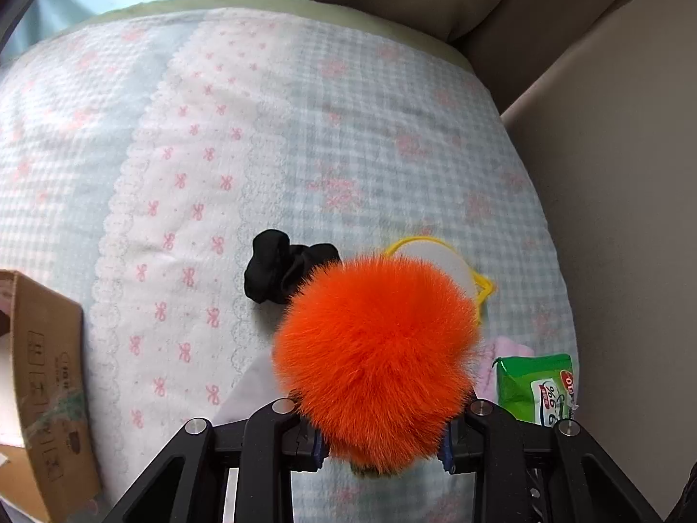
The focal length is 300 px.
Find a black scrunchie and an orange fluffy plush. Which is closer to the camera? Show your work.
Black scrunchie: pixel (282, 271), depth ≈ 20.2 cm
Orange fluffy plush: pixel (376, 355), depth ≈ 7.2 cm
Compare the depths: 7.2 < 20.2
Closer: orange fluffy plush
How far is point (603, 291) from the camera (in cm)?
43.8
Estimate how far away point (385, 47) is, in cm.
38.6
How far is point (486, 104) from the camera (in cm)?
43.6
